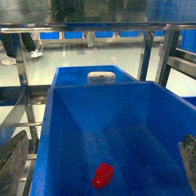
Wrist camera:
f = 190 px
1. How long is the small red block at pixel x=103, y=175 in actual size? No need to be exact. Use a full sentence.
Along its longest axis, the small red block at pixel x=103, y=175 measures 6 centimeters.
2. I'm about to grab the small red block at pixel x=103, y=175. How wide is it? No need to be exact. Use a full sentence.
In reality, the small red block at pixel x=103, y=175 is 4 centimeters wide.
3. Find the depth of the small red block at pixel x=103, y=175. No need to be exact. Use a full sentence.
In camera coordinates, the small red block at pixel x=103, y=175 has a depth of 42 centimeters.
